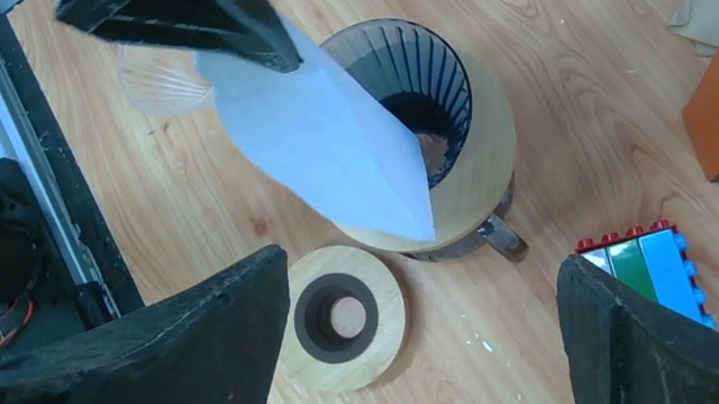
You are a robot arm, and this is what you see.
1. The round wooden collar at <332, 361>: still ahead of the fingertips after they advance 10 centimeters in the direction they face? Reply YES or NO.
NO.
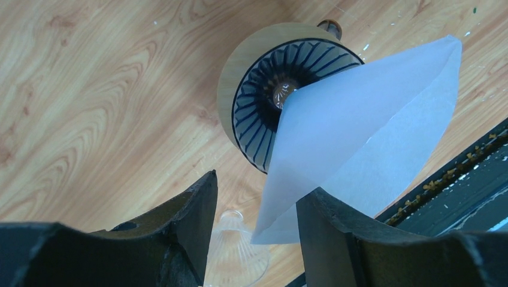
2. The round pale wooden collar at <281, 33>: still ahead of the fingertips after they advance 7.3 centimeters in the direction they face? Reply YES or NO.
YES.
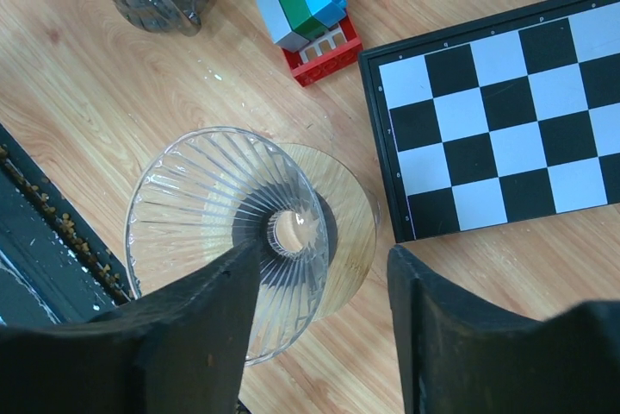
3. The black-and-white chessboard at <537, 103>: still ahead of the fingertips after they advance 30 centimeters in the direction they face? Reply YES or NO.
NO.
